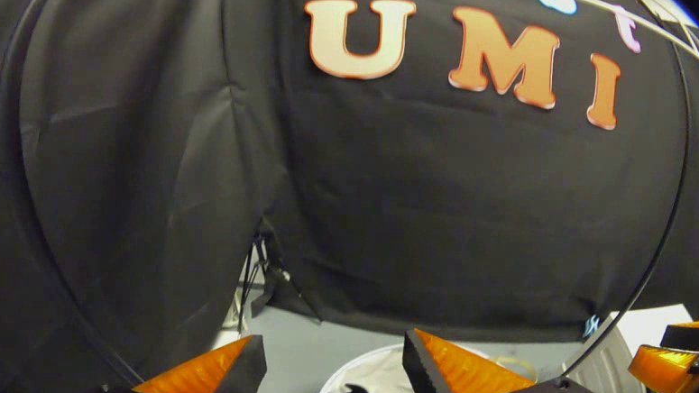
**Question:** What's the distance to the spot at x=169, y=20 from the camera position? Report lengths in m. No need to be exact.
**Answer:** 0.51 meters

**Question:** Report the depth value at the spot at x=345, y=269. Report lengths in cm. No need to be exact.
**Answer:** 101 centimeters

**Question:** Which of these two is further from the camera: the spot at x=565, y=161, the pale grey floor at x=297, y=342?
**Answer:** the pale grey floor at x=297, y=342

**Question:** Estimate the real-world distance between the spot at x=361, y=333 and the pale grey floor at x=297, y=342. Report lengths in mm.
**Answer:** 257 millimeters

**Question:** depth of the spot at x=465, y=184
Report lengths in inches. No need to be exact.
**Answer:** 32 inches

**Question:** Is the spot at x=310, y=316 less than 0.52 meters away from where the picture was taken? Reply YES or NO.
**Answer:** NO

